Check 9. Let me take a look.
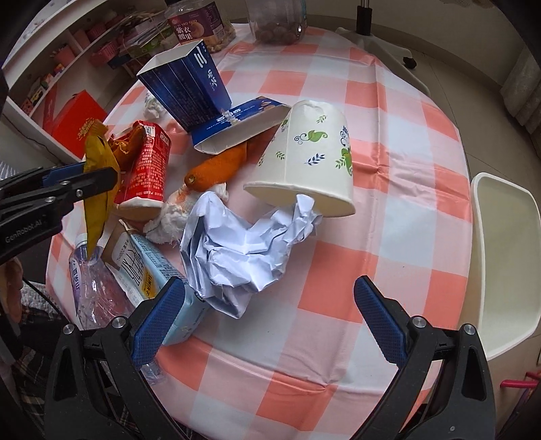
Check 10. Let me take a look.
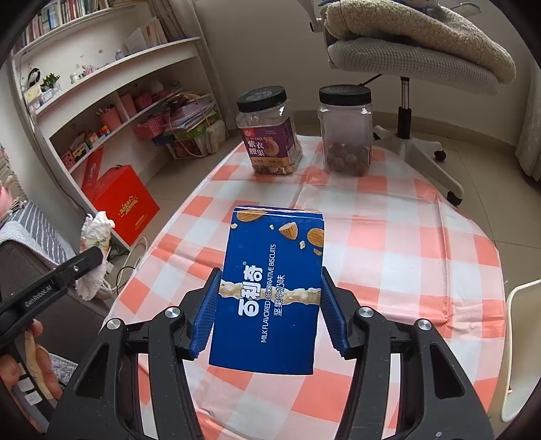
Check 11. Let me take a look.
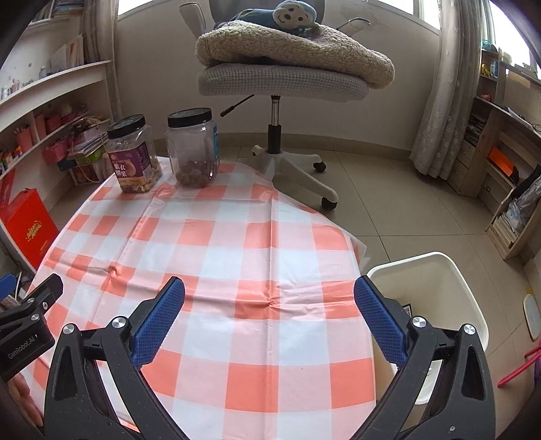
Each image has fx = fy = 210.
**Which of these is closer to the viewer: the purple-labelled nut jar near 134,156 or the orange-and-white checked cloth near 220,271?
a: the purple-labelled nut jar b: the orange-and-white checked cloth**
b

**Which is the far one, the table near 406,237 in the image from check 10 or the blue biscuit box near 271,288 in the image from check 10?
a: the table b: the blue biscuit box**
a

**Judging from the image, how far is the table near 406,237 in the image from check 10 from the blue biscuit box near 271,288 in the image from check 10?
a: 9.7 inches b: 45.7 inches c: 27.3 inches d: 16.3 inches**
a

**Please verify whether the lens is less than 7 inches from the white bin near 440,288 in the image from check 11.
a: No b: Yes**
a

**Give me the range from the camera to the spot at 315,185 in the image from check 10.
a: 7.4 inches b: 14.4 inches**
b

